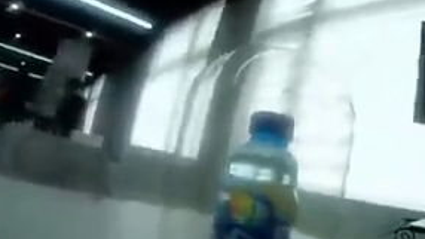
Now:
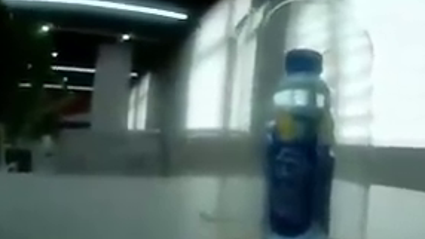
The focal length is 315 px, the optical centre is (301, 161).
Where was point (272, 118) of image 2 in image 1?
[227, 191]
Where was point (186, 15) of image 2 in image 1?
[151, 25]
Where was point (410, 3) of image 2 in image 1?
[378, 55]
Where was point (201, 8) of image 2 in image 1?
[167, 20]
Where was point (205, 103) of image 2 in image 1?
[156, 121]
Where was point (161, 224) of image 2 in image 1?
out of view
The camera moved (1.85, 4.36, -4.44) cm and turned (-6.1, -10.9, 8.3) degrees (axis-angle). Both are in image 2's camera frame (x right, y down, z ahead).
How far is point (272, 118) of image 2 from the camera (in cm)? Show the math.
In image 1: (227, 191)
Lens distortion: small
With the camera's turn undone = (227, 191) rotated by (6.1, 10.9, -8.3) degrees = (291, 163)
Disparity in y = 163 − 118 = 45 px
Pixels from centre = 163 − 161 = 2 px
Depth = (focal length × move down − pixels from centre × move ahead) ÷ disparity = (315 × 4.36 − 2 × (-4.44)) ÷ 45 = (1373.4 − (-8.88)) ÷ 45 = 1382.28 ÷ 45 = 30.7 cm
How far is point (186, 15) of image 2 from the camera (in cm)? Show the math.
In image 1: (151, 25)
Lens distortion: too large to triangulate
Estimated depth ≈ 395.9 cm
